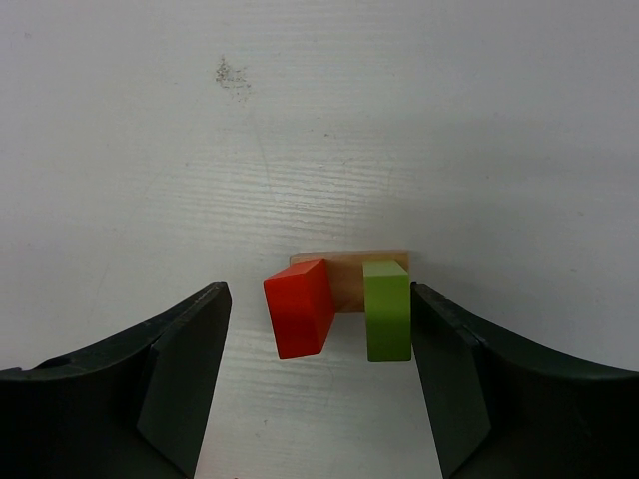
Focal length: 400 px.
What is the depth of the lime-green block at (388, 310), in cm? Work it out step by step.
Real size ≈ 1.2 cm
Edge pixels: (365, 312), (409, 310)
Size in the image = √((409 - 365)² + (312 - 310)²) = 44 px
Distance from the camera = focal length × real size / size in the image = 400 × 1.2 / 44 = 10.9 cm
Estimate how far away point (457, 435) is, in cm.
9.5
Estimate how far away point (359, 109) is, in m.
0.183
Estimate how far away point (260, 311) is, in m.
0.193
